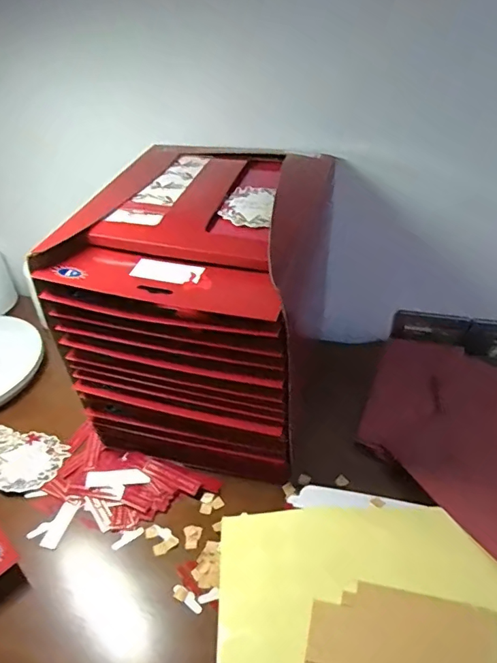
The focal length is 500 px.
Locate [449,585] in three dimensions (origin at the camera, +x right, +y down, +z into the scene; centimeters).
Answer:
(14.9, 18.8, 36.8)

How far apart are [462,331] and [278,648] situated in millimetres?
430

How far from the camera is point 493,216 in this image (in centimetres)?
69.4

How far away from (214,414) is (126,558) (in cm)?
14.4

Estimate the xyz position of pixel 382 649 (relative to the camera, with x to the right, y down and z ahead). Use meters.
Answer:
(0.090, 0.214, 0.334)

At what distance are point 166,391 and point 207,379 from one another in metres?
0.044

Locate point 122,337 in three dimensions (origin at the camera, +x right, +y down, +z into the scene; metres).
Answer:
(-0.101, 0.005, 0.396)

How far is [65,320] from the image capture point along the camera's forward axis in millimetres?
404

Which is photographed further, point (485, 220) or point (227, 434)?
point (485, 220)

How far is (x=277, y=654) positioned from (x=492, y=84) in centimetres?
67.1

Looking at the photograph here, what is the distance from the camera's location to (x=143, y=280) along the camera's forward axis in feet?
1.254

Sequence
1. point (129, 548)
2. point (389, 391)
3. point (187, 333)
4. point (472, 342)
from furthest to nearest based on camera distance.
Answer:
point (472, 342) > point (389, 391) > point (129, 548) > point (187, 333)

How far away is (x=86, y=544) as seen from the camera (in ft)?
1.422

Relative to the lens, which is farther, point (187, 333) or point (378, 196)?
point (378, 196)

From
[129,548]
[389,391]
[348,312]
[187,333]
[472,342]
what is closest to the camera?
[187,333]

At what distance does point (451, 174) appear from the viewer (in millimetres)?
663

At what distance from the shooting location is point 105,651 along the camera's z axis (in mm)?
374

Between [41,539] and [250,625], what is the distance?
0.203m

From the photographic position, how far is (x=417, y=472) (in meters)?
0.466

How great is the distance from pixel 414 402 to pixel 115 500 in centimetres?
32.4

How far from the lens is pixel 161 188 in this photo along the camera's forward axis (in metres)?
0.468

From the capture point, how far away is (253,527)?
0.412 metres
